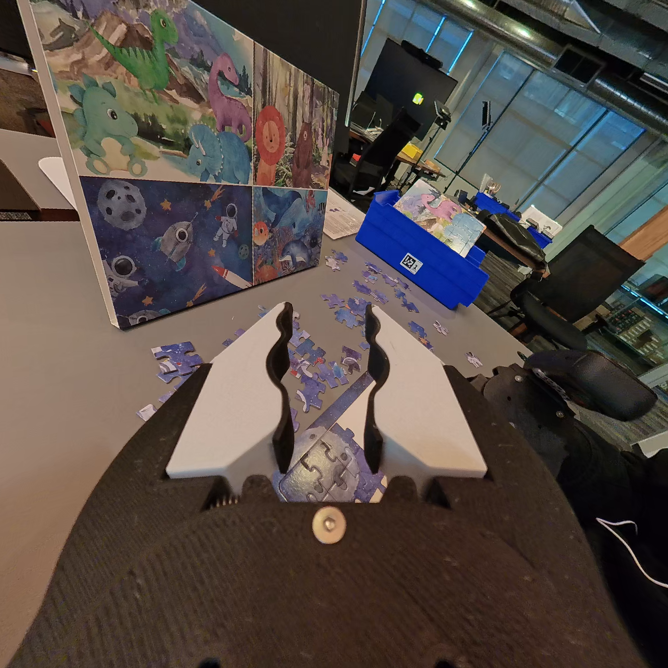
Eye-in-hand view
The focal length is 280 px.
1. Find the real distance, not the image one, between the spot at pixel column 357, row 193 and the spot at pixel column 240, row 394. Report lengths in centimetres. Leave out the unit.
253.3
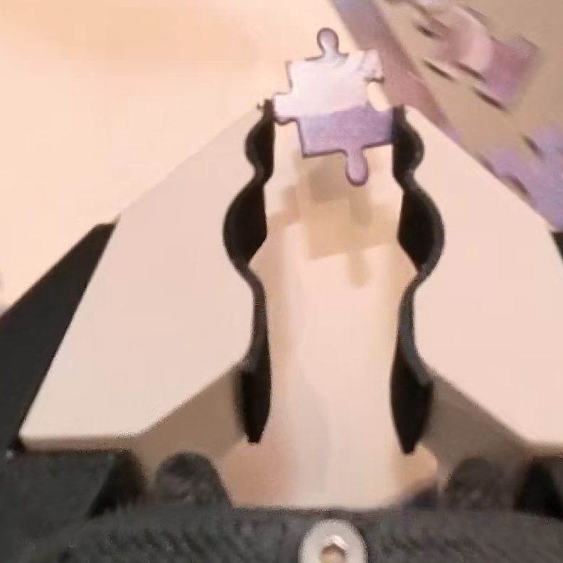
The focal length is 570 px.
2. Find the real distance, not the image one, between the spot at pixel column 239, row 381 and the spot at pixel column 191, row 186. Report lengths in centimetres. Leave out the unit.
4.1
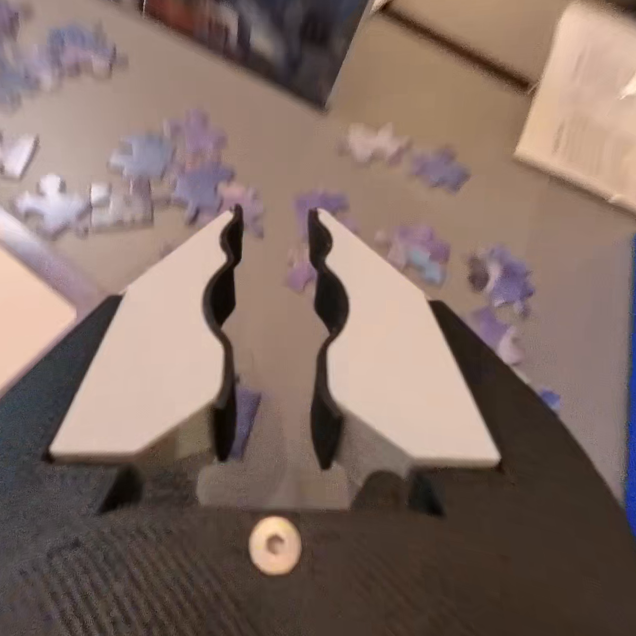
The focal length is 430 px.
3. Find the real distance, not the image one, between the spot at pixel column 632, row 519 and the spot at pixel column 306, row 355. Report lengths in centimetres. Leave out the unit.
15.0
